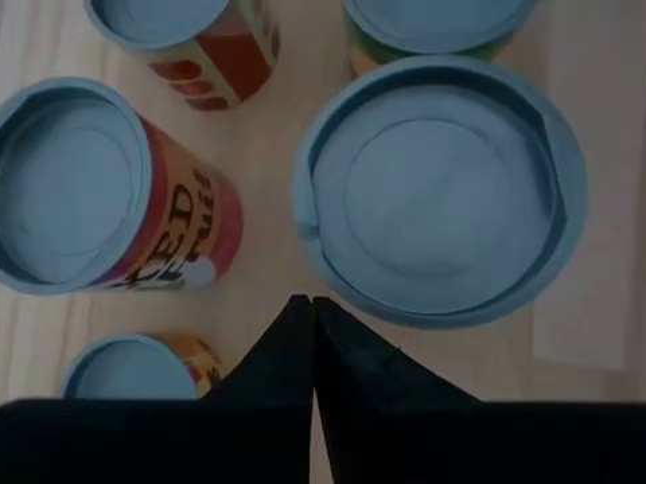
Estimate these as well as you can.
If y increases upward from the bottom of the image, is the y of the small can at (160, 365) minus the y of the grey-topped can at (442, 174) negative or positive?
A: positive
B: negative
B
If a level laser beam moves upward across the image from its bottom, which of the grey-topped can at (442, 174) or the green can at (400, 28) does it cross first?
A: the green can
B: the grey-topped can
B
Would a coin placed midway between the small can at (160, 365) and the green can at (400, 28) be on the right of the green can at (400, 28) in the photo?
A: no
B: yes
A
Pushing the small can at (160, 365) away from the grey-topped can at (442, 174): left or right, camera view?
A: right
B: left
B
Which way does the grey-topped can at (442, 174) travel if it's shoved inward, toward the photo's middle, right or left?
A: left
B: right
A
